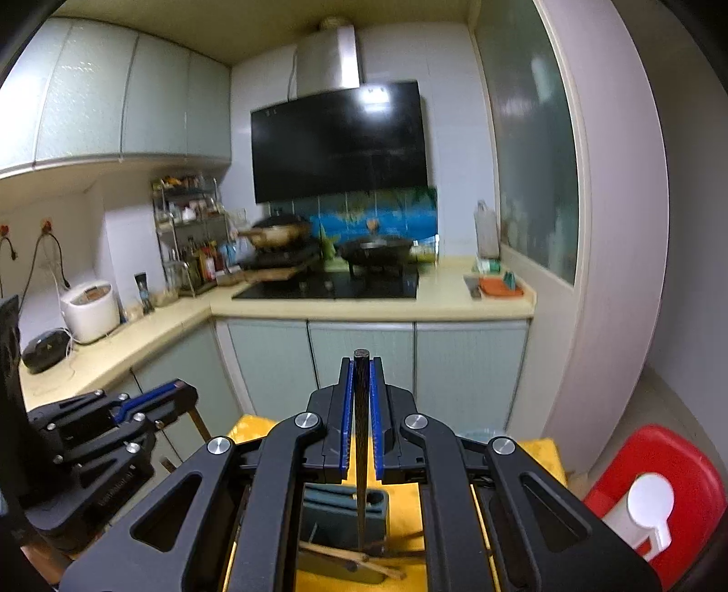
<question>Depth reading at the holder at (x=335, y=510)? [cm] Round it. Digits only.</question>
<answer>21</answer>
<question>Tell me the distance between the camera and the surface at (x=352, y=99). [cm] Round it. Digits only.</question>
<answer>104</answer>
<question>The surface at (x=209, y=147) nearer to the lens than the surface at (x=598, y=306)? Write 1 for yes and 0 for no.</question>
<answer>0</answer>
